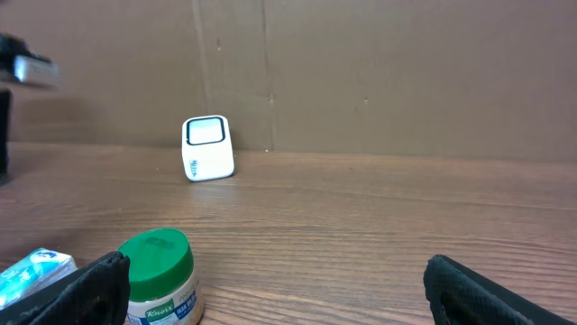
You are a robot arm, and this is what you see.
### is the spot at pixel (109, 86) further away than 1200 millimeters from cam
No.

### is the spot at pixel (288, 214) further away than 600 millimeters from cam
No.

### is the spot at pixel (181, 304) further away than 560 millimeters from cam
No.

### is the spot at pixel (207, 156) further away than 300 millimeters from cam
Yes.

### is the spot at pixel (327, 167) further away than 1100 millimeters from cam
No.

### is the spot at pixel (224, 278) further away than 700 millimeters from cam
No.

